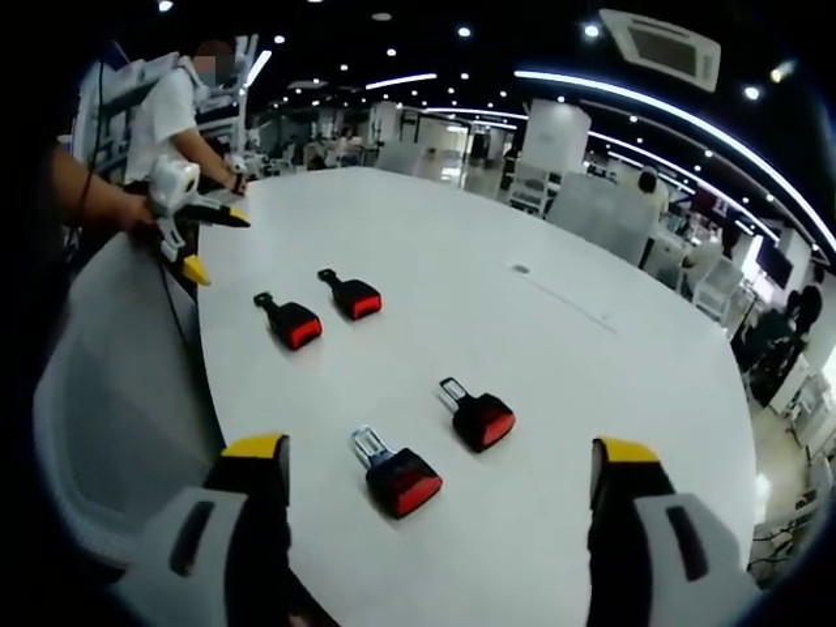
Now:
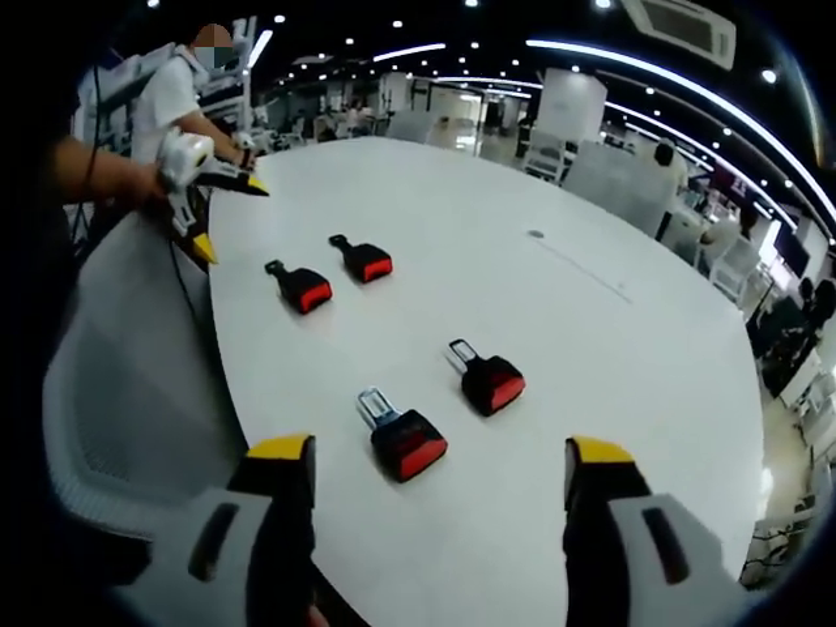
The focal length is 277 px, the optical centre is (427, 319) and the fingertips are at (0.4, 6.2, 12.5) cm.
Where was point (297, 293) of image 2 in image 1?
[287, 328]
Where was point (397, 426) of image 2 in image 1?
[392, 464]
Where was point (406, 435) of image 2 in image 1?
[401, 473]
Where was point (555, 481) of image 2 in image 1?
[548, 509]
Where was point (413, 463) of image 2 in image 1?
[409, 500]
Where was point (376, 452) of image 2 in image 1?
[371, 490]
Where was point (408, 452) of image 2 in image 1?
[403, 490]
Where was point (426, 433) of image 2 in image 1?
[421, 470]
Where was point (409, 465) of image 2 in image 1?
[405, 502]
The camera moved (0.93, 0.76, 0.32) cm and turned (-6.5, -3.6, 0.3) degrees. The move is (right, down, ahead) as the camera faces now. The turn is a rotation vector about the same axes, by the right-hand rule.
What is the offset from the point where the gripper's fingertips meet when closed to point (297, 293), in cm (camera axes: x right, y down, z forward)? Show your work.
Match in image 1: (287, 328)
Lens distortion: too large to triangulate
Depth by eye ≈ 30.4 cm
Right of the camera ≈ -15.5 cm
Down from the camera ≈ -3.2 cm
Offset = (right, down, depth) - fingertips = (-15.5, -3.2, 30.4) - (0.4, 6.2, 12.5) = (-15.9, -9.4, 17.9) cm
Would the fingertips close on that exact spot? no
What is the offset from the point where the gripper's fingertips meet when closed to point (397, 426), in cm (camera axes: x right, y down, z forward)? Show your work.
Match in image 1: (392, 464)
Lens distortion: too large to triangulate
Depth by eye ≈ 20.9 cm
Right of the camera ≈ -2.3 cm
Down from the camera ≈ 8.6 cm
Offset = (right, down, depth) - fingertips = (-2.3, 8.6, 20.9) - (0.4, 6.2, 12.5) = (-2.7, 2.4, 8.4) cm
Would the fingertips close on that exact spot? no
